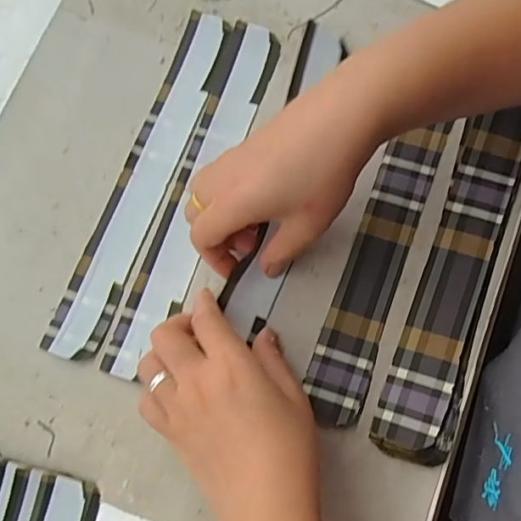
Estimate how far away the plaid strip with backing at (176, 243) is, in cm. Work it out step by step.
Endpoints: (270, 35), (121, 379)
Actual size: about 25.3 cm
Size in the image = sqrt((270 - 121)^2 + (379 - 35)^2) = 375 px
Focal length: about 490 px
Distance from the camera = focal length * actual size / size in the image = 490 * 25.3 / 375 = 33.1 cm
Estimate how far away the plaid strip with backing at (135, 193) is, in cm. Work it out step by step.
Endpoints: (219, 19), (64, 359)
Actual size: about 25.5 cm
Size in the image = sqrt((219 - 64)^2 + (359 - 19)^2) = 374 px
Distance from the camera = focal length * actual size / size in the image = 490 * 25.5 / 374 = 33.4 cm
